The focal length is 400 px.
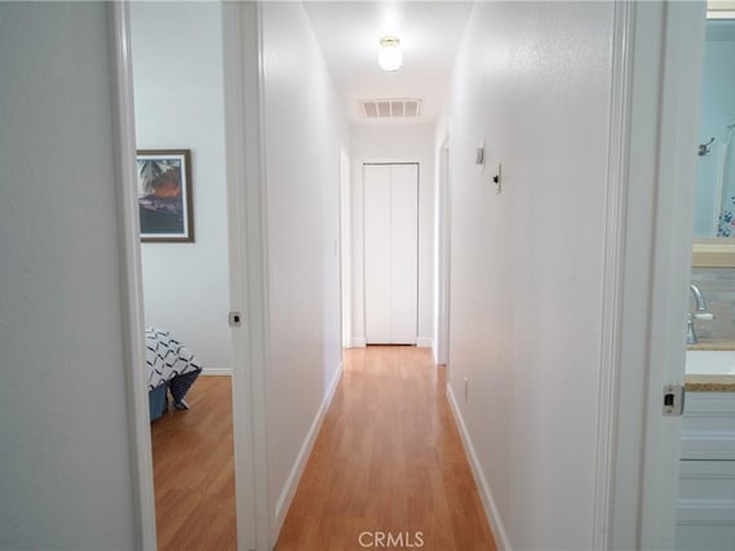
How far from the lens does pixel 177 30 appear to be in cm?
238

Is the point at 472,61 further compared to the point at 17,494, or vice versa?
the point at 472,61

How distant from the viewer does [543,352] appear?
1177 mm

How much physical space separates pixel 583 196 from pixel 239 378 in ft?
4.35

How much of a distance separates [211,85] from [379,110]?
1570 mm

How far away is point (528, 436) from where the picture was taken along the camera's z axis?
1.30 m

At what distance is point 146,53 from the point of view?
272 centimetres

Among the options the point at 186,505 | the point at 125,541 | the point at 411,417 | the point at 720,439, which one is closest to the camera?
the point at 125,541

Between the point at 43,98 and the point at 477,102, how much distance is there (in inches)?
77.8

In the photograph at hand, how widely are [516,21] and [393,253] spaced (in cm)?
333

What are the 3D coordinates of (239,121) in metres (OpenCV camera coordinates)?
(-0.47, -0.57, 1.52)

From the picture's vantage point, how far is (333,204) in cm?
355

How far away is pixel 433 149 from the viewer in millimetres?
4573

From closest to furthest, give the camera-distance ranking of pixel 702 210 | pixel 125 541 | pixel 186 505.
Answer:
1. pixel 125 541
2. pixel 702 210
3. pixel 186 505

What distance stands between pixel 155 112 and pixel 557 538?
4186mm

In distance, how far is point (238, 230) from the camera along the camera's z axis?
61.3 inches

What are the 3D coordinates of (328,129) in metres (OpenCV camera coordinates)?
(-0.30, -1.16, 3.23)

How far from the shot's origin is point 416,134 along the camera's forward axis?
181 inches

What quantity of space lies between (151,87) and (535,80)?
3.36 meters

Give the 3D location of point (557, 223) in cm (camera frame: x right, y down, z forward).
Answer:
(52, -14, 108)

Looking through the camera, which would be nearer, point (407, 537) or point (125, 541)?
point (125, 541)

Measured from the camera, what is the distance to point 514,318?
1459mm

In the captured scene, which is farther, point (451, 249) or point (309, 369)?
point (451, 249)
